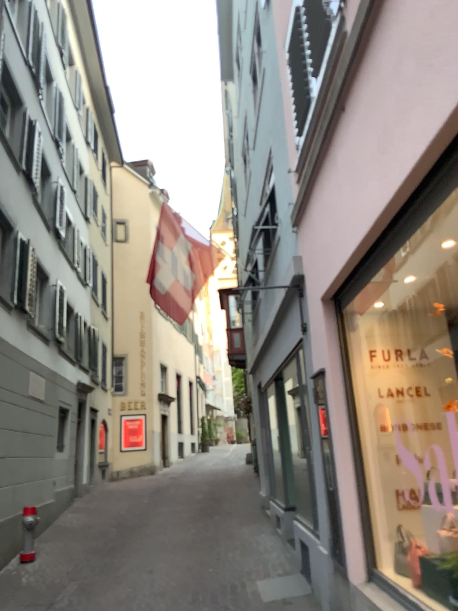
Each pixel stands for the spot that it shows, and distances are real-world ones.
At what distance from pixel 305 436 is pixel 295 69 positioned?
10.9 feet

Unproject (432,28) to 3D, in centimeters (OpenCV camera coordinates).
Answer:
(80, -109, 198)

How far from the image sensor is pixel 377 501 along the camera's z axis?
382 cm

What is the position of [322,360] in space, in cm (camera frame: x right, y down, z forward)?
(77, 47, 419)

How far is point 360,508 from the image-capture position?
3.74 m

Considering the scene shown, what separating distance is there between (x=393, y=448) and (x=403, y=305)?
1.13 metres

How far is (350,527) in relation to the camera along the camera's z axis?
3.69m

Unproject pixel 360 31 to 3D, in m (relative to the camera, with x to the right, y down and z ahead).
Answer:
(0.72, -1.51, 2.77)

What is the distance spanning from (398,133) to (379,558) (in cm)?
301

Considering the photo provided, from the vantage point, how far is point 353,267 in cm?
344

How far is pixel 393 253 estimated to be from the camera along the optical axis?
9.74 feet

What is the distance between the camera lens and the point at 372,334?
4172 millimetres

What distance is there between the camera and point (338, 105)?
3.32 metres

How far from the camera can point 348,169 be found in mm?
3221

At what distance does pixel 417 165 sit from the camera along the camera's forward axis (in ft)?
7.22
